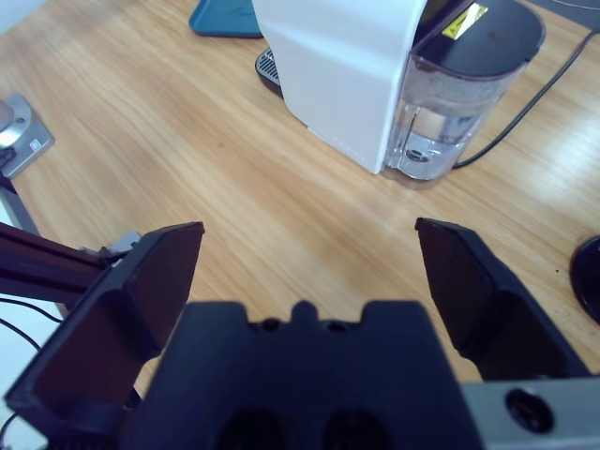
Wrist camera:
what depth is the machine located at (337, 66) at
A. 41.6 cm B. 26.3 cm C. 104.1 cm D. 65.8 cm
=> B
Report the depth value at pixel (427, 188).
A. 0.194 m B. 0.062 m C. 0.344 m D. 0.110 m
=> C
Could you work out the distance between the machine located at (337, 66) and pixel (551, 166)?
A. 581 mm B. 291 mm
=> B
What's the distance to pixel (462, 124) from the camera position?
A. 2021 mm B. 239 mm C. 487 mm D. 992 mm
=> B
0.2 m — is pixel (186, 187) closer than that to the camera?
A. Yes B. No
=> B
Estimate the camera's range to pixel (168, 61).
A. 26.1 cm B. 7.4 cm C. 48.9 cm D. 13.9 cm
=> C
